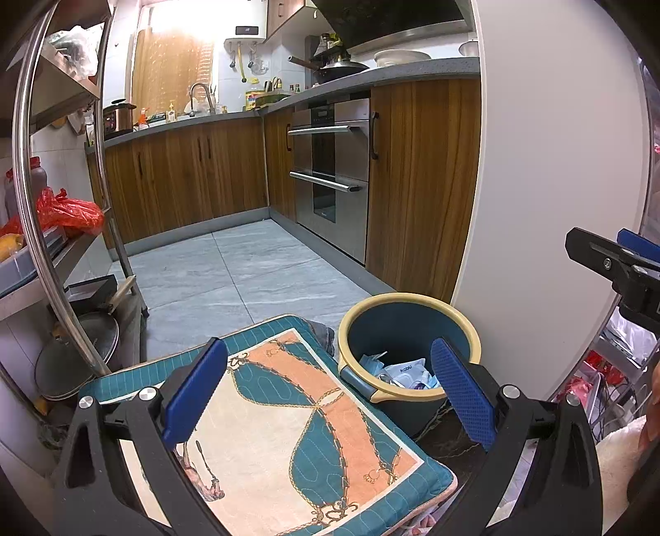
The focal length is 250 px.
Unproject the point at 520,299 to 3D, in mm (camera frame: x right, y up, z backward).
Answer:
(340, -50, -352)

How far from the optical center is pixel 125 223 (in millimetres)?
1233

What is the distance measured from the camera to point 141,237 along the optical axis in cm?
133.0

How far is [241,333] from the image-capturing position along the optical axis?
1.524 ft

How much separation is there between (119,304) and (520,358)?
1.203 m

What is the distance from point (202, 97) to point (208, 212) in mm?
1027

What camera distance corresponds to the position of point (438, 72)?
0.410 m

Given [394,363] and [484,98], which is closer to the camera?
[484,98]

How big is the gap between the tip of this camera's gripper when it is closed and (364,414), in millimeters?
256

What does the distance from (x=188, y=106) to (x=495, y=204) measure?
2.161 metres

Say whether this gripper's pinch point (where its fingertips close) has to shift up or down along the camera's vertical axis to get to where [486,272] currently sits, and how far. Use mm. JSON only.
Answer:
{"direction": "up", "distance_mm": 32}

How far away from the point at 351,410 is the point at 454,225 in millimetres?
478

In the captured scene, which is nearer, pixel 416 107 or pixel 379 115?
pixel 416 107

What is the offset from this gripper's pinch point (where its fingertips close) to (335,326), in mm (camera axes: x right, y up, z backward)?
(26, -148, -695)

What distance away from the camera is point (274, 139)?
1.366 meters

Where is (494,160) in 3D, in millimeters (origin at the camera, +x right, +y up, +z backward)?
(278, 183, -327)

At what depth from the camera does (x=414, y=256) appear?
70.8 centimetres

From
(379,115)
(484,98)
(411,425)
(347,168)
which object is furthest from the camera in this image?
(347,168)

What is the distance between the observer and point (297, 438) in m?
0.287

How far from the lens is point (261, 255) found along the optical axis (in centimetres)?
129.0

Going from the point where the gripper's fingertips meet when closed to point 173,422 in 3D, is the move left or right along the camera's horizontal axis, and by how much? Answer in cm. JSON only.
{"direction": "left", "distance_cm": 4.7}

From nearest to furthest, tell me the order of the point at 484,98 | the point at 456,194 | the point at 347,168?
1. the point at 484,98
2. the point at 456,194
3. the point at 347,168

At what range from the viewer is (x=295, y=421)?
1.022 feet

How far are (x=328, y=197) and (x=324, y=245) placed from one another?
0.820 ft

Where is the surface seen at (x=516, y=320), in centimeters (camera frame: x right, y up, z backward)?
(34.6, -9.1, -36.6)

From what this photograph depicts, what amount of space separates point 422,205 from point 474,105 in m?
0.307

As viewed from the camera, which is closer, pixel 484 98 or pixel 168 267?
pixel 484 98
